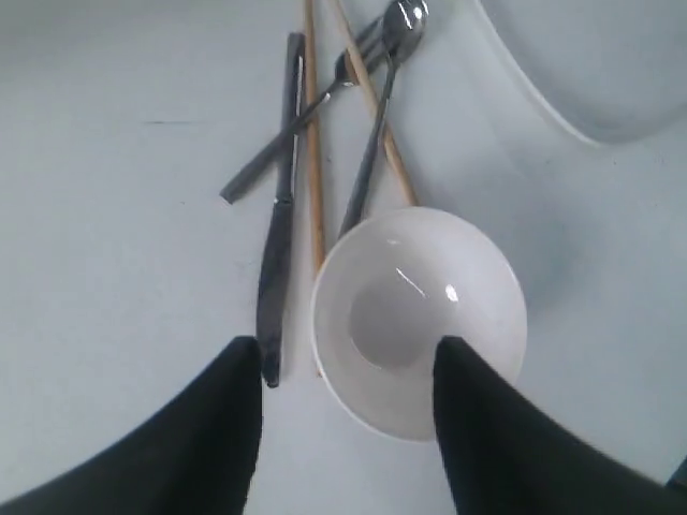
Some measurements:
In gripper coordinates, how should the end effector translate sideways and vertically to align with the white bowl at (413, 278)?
3.8 centimeters right; 5.4 centimeters down

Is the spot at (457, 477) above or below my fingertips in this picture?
below

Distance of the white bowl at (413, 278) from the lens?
29.1 centimeters

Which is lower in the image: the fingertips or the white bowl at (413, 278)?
the fingertips

